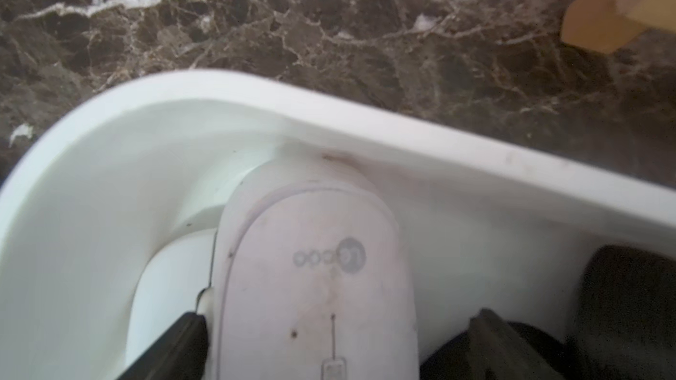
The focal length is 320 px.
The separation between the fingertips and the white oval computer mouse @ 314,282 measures 3 cm.
